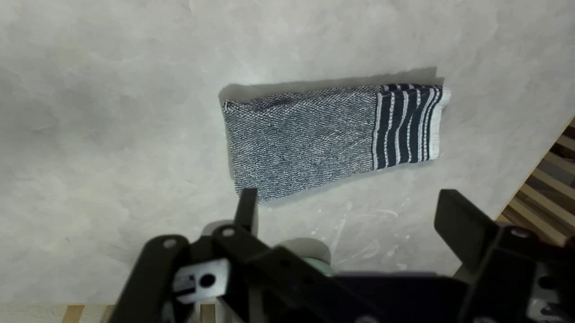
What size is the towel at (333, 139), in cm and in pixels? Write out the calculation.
Physical size: about 32.5 cm
Endpoints: (230, 152), (439, 127)
Apparent size = sqrt((439 - 230)^2 + (152 - 127)^2) = 210 px
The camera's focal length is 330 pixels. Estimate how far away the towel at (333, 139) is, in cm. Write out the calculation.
Depth = focal length * physical size / apparent size = 330 * 32.5 / 210 = 51.1 cm
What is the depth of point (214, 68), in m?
0.432
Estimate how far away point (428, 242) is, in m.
0.756
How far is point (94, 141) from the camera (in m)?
0.450
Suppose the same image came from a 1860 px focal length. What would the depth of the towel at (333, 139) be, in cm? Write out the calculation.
Depth = focal length * physical size / apparent size = 1860 * 32.5 / 210 = 287.9 cm
